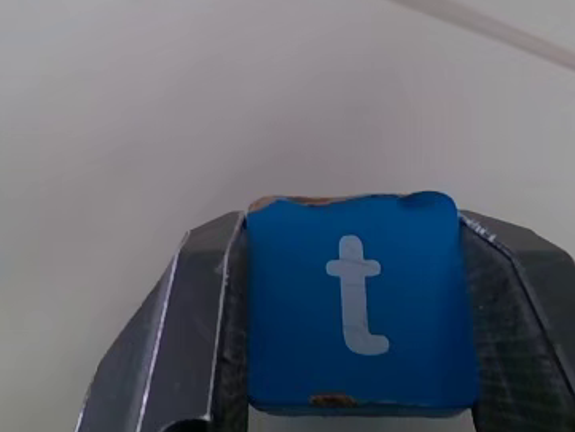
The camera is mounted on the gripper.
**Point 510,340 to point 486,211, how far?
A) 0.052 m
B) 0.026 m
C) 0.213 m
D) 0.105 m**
A

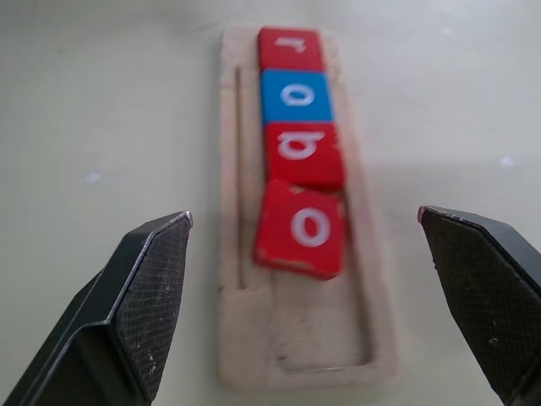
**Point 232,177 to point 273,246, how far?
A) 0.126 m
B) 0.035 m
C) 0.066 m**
B

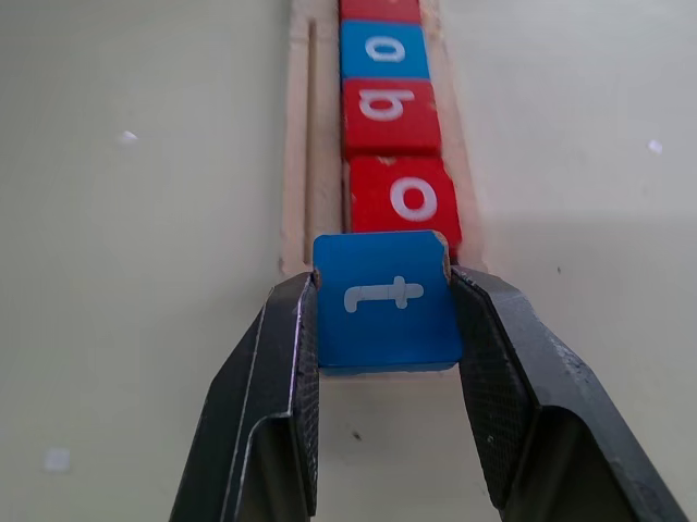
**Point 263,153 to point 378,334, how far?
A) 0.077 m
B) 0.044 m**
A

